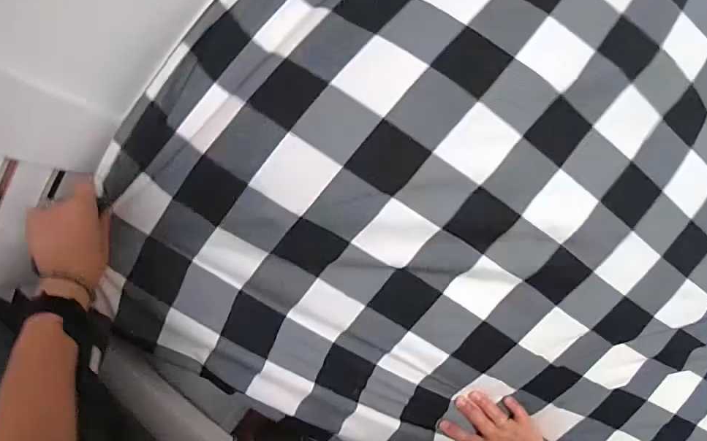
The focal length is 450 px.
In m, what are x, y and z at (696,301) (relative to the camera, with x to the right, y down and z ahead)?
(0.415, 0.111, 0.429)

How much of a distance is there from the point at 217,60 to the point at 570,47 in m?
0.352

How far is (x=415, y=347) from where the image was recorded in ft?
1.602

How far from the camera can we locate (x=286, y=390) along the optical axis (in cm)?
48.2

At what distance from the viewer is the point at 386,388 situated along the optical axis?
50.0 centimetres

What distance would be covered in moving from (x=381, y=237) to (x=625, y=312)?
302 mm

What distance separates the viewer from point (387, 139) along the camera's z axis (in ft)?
1.310

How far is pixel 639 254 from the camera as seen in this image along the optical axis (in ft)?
1.390

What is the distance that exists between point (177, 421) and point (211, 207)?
0.251 m

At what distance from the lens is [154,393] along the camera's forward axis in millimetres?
457

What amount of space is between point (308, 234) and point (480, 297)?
19.5cm

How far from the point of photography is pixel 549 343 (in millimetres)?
479

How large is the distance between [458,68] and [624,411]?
1.580 feet

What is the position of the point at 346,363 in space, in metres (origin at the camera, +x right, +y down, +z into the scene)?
(-0.011, 0.161, 0.491)

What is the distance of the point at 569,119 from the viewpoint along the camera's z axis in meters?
0.397

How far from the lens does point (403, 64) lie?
15.28 inches

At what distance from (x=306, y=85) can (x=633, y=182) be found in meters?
0.350

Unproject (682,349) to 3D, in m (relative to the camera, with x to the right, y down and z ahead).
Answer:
(0.413, 0.178, 0.447)
